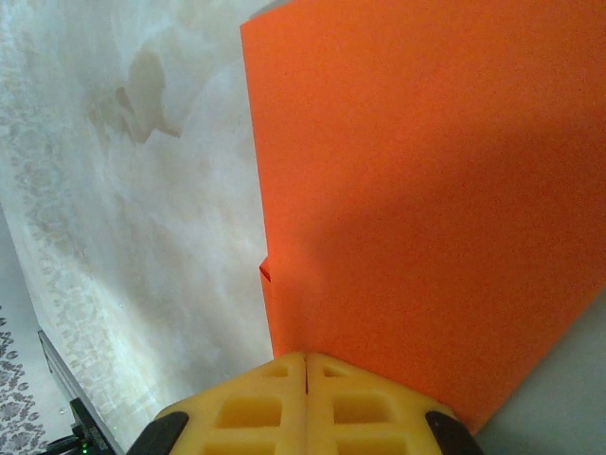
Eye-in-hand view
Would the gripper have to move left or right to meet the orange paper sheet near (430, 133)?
right
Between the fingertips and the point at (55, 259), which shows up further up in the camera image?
the point at (55, 259)
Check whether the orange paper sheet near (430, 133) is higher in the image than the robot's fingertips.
yes
